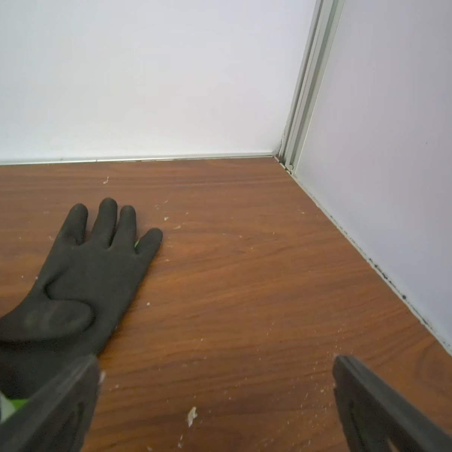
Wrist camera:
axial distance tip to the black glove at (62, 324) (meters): 0.075
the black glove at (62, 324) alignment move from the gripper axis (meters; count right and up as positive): [-0.112, -0.056]
